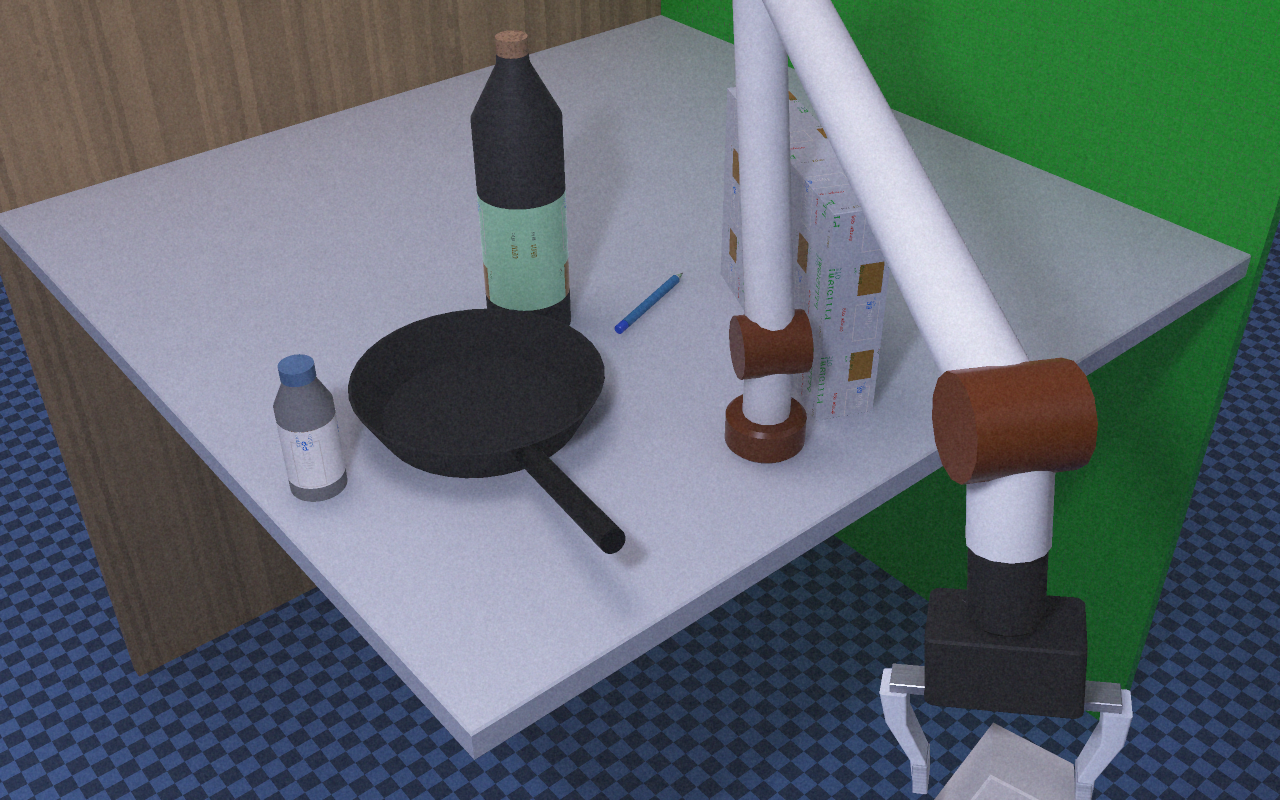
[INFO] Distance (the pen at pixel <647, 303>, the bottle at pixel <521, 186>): 22 centimetres
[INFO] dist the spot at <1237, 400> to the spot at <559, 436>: 195 centimetres
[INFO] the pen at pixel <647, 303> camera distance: 140 centimetres
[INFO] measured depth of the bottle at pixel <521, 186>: 125 centimetres
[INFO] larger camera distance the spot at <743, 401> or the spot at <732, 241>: the spot at <732, 241>
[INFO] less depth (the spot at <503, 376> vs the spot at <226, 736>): the spot at <503, 376>
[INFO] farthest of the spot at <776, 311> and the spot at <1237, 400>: the spot at <1237, 400>
